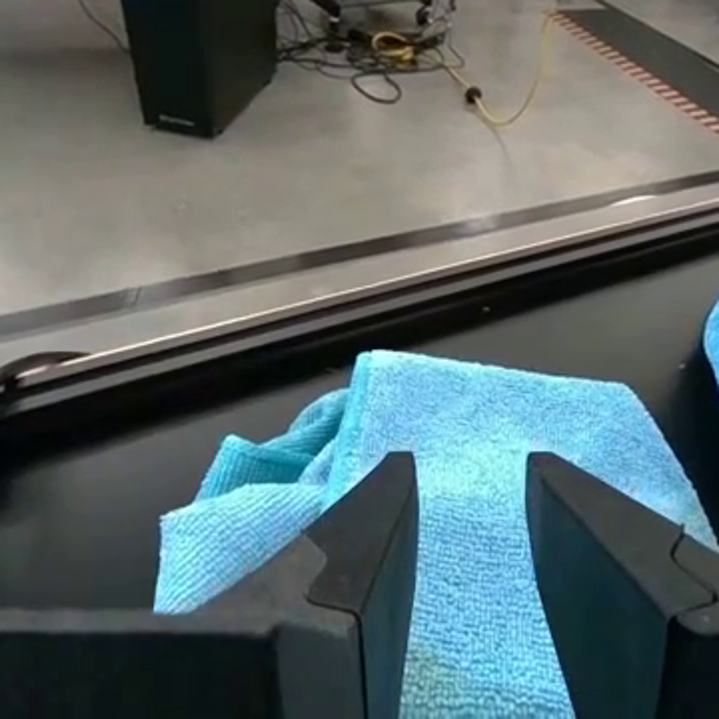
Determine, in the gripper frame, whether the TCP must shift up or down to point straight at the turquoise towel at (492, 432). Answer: Down.
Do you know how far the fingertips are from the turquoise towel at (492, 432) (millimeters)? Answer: 120 mm.
